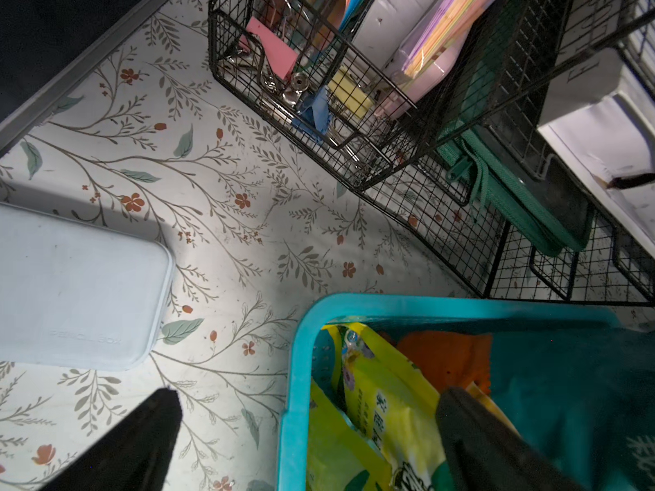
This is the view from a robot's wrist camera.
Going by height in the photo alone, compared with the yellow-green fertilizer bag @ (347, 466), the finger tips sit higher.
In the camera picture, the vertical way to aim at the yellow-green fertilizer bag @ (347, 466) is down.
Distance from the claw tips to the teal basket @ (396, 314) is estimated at 11 cm.
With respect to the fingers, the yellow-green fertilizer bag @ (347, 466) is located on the right.
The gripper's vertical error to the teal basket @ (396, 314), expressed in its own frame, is 3 cm down.
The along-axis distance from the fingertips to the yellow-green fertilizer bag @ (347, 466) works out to 3 cm.
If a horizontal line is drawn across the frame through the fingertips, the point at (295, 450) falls below it.
